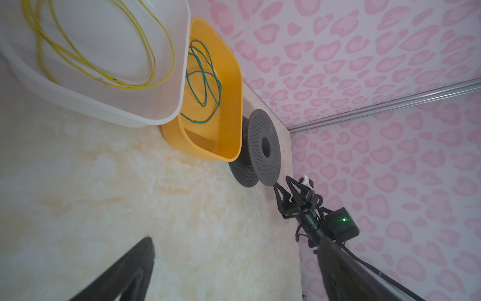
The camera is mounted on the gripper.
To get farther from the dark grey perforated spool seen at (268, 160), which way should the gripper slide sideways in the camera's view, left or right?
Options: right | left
left
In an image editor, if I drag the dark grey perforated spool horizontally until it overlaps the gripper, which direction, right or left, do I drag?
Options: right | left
left
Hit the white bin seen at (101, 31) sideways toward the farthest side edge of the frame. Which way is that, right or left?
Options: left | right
right
